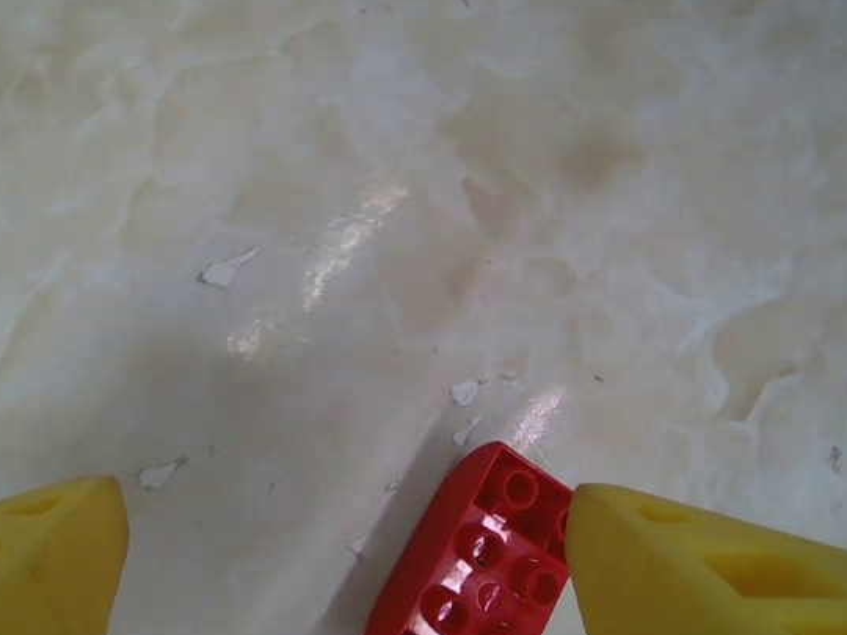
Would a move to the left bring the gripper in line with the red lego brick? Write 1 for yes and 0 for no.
0

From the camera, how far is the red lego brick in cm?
14.1

